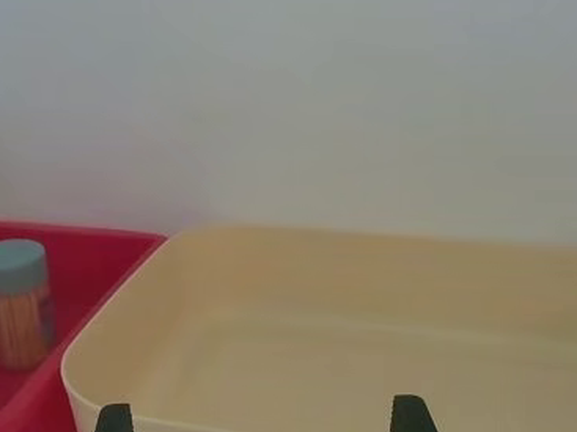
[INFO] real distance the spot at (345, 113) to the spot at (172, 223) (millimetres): 164
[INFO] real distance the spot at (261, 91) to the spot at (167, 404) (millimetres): 233
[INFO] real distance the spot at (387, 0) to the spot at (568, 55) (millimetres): 122
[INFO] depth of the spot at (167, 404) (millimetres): 396
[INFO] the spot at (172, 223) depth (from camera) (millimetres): 508
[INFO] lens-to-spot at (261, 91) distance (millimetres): 464
